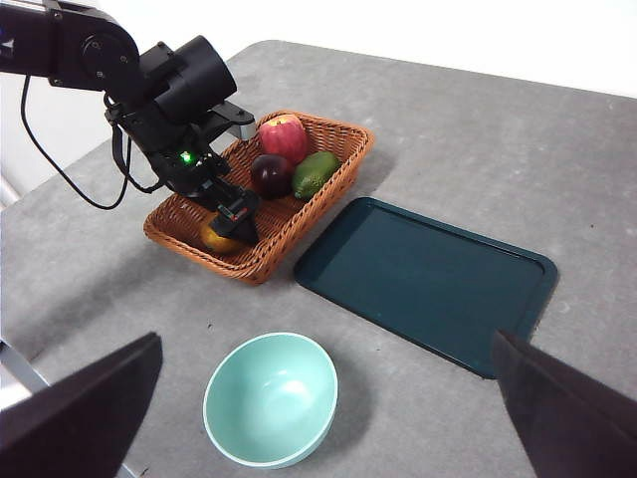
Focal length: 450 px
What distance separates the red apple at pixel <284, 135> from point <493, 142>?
about 30cm
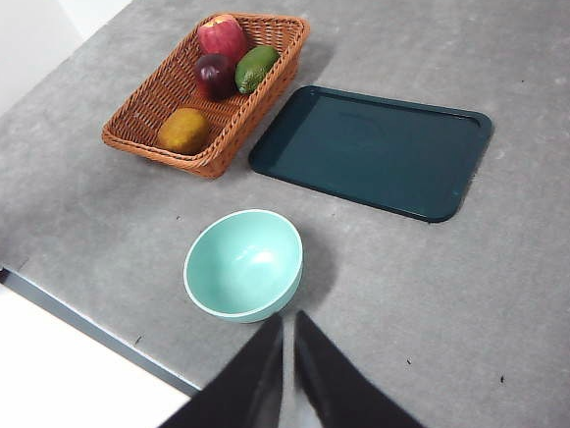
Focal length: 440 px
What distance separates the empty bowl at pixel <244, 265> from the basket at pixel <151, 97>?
about 31cm
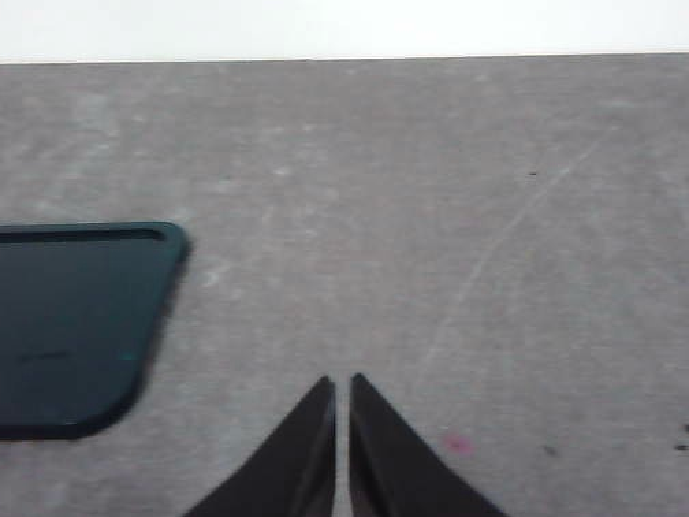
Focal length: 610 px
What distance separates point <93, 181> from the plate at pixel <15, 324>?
about 17cm
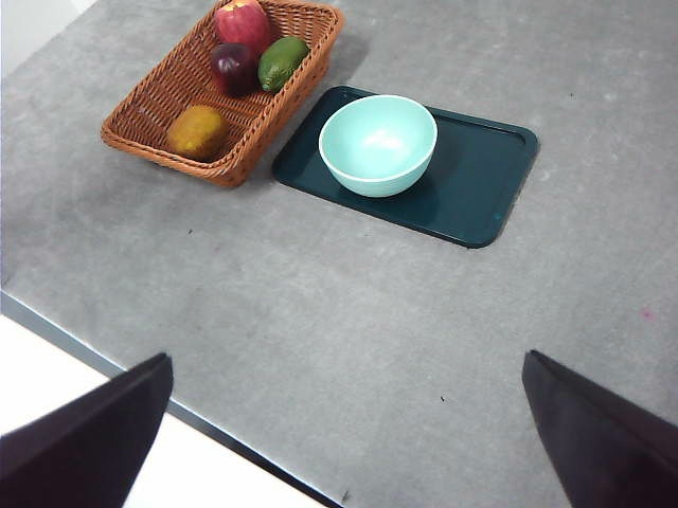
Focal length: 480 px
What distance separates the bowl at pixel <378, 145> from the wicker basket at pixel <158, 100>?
about 29cm
